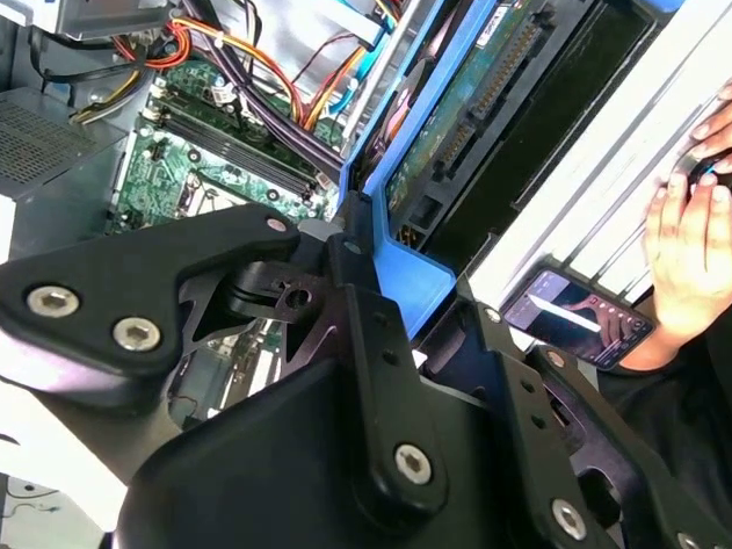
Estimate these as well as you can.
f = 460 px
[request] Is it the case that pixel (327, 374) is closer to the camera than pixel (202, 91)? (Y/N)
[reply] Y
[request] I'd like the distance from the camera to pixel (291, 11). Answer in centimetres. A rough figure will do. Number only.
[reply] 35
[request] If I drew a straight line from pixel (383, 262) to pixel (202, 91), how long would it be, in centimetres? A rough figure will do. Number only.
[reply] 31
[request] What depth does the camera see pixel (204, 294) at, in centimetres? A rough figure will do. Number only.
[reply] 9
